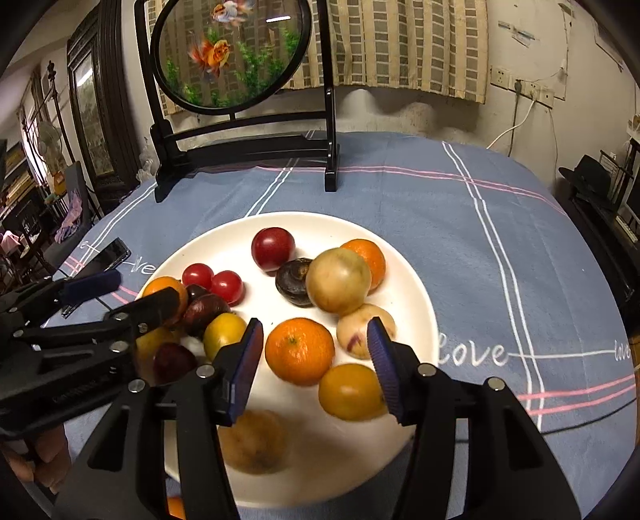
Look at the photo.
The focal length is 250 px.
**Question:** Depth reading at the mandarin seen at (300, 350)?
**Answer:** 5.5 inches

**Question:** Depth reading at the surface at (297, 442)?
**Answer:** 5.0 inches

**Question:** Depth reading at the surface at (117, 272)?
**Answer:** 10.2 inches

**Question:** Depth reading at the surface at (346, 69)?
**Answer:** 28.0 inches

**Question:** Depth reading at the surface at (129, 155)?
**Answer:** 41.3 inches

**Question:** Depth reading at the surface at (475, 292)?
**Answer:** 7.5 inches

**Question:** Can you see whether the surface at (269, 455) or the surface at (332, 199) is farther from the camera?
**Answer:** The surface at (332, 199)

